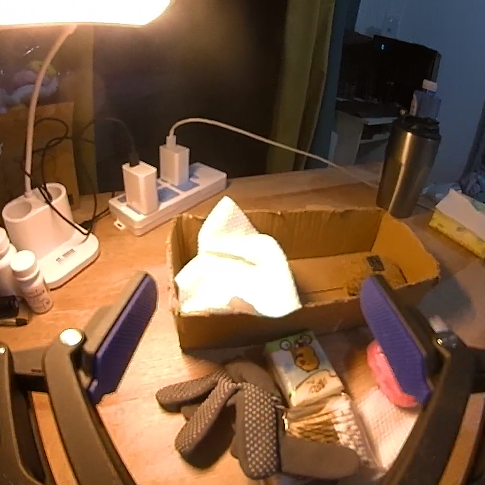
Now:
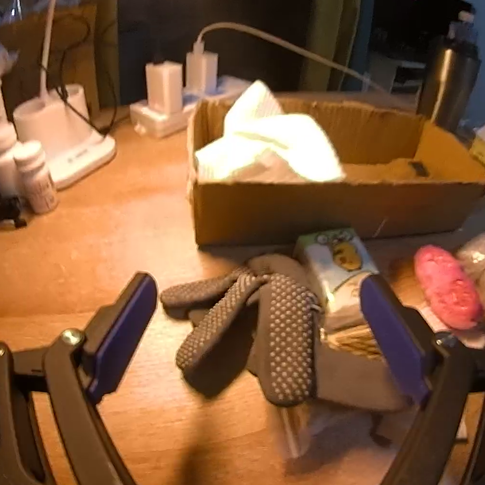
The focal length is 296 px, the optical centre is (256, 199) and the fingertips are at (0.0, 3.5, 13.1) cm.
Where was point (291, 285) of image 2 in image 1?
[259, 394]
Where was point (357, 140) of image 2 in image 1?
[319, 239]
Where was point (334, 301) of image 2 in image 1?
[296, 396]
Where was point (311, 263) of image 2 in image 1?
[277, 366]
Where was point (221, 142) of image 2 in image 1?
[196, 261]
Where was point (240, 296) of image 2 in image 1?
[221, 400]
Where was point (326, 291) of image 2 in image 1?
[289, 388]
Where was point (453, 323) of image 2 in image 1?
[398, 403]
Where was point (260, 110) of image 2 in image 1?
[229, 224]
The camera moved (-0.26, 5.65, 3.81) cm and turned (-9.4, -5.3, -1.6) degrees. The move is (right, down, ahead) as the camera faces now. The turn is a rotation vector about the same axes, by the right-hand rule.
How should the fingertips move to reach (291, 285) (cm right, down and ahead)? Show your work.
Same point in image 1: (259, 394)
Lens distortion: too large to triangulate
Depth by eye ~ 14.5 cm
Right of the camera ~ 1.8 cm
Down from the camera ~ 4.4 cm
Offset = (right, down, depth) - fingertips = (1.8, 4.4, 14.5) - (0.0, 3.5, 13.1) = (1.8, 0.9, 1.4) cm
Is that point where the fingertips would close? maybe
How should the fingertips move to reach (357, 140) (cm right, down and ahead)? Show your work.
Same point in image 1: (319, 239)
Lens distortion: too large to triangulate
Depth by eye ~ 30.3 cm
Right of the camera ~ 10.9 cm
Down from the camera ~ -6.5 cm
Offset = (right, down, depth) - fingertips = (10.9, -6.5, 30.3) - (0.0, 3.5, 13.1) = (10.9, -10.0, 17.2) cm
Is that point where the fingertips would close? no
